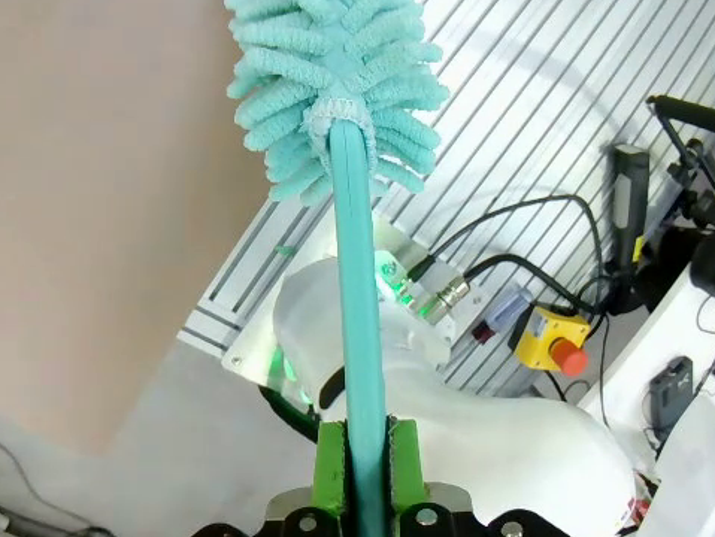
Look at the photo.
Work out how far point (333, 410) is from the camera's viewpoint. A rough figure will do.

41 cm

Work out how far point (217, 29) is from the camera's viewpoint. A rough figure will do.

34 cm

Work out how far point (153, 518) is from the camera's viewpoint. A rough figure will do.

158 cm

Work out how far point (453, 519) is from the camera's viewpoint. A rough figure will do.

10 cm

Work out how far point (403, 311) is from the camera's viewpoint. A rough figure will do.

53 cm

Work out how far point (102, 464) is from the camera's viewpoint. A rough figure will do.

144 cm

